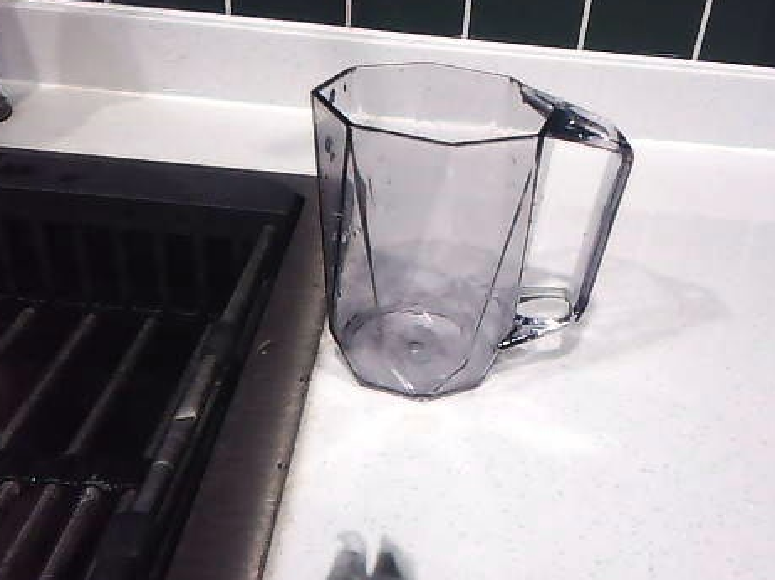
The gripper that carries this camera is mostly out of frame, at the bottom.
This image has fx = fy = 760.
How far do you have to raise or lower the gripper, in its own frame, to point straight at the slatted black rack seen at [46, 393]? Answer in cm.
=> down 15.4cm
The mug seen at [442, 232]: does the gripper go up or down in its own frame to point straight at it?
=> down
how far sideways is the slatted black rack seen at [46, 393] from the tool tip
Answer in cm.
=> left 18.0cm
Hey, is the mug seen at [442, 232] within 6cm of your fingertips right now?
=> nope
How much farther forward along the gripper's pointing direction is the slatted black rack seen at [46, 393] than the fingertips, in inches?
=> 8.2in
